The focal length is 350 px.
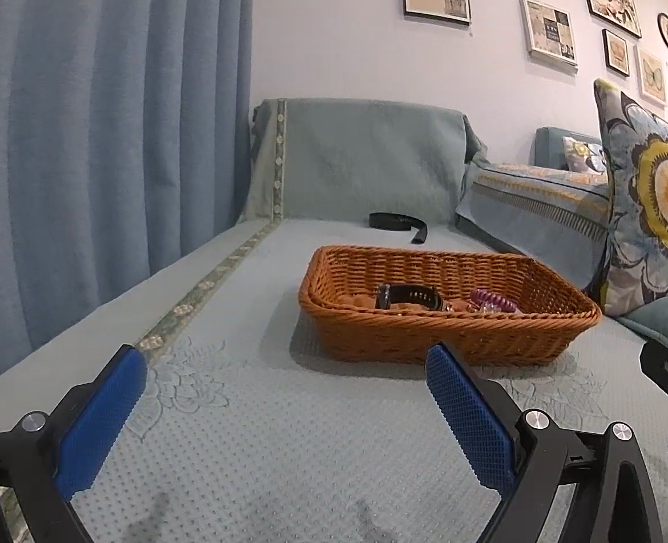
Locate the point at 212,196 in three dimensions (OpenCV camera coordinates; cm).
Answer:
(-33.1, -20.7, 90.9)

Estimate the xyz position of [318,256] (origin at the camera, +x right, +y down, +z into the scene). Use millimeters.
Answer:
(-17, -16, 388)

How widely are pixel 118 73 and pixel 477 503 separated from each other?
74.1 cm

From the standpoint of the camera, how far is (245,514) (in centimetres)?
14.9

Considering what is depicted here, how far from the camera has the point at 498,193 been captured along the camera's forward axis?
0.94m

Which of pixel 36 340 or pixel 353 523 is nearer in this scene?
pixel 353 523

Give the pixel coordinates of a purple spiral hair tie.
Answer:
(492, 300)

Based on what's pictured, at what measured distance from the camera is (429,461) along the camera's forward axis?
194 mm

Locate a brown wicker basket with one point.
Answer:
[447,337]

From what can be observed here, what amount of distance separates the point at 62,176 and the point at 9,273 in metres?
0.16

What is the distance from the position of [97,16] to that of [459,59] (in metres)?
1.36

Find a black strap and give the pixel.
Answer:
[395, 221]

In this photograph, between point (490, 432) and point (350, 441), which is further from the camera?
point (350, 441)

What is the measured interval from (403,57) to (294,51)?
0.45 metres

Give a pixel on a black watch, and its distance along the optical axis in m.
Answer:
[406,296], 0.344 m

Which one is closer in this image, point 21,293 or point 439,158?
point 21,293

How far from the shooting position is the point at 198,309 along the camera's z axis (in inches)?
15.56

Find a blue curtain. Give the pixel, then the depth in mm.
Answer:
[31, 100], 295 mm

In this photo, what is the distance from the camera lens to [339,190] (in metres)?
1.18

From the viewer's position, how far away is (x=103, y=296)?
56.0 cm

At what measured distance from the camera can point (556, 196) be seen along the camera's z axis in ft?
2.13

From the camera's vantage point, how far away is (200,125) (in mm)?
790
